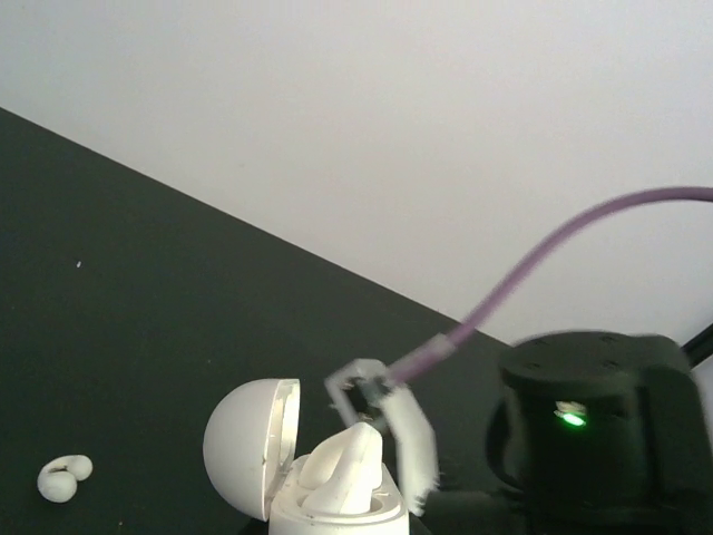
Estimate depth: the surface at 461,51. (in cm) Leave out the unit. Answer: 54.2
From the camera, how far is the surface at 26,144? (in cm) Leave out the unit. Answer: 46.3
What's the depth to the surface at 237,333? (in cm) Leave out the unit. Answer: 43.4
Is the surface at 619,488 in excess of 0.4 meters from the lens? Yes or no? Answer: No
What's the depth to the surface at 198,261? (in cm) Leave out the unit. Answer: 48.2
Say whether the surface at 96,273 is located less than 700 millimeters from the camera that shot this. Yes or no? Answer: Yes
